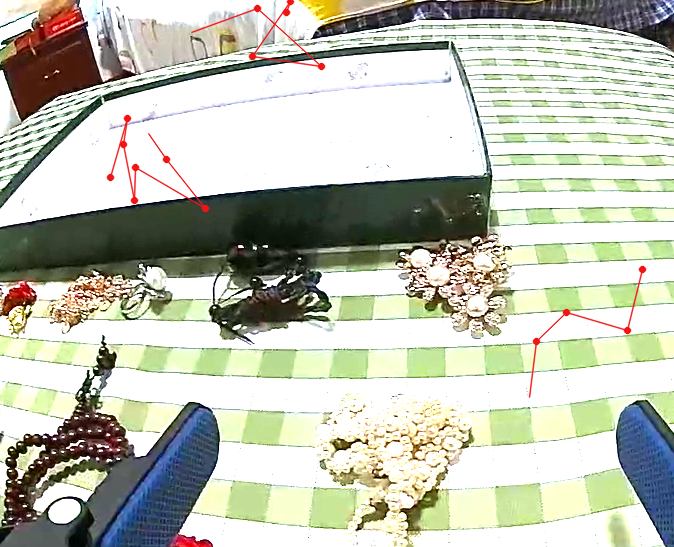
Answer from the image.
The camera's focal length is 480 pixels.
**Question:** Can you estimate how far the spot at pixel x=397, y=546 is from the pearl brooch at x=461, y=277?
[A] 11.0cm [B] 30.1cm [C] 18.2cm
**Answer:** A

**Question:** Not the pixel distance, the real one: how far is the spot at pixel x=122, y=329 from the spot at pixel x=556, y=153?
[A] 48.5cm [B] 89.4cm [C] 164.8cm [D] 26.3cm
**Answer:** D

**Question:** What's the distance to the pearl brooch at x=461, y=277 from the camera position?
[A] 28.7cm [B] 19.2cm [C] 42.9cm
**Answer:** B

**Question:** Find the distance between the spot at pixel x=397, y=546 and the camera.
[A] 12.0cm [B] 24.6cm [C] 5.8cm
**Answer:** A

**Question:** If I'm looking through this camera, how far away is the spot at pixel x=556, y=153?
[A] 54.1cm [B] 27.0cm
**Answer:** B

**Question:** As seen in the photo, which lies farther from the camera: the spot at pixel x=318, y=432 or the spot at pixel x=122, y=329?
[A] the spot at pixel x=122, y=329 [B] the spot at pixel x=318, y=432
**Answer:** A

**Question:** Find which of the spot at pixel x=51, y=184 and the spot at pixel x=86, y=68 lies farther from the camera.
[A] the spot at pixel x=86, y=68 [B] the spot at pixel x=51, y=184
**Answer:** A

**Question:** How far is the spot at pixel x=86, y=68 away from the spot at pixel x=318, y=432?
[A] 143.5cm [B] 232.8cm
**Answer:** B

